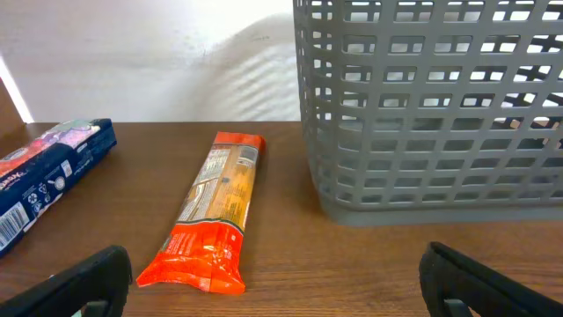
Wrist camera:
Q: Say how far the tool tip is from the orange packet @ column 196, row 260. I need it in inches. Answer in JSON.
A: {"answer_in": 7.7}
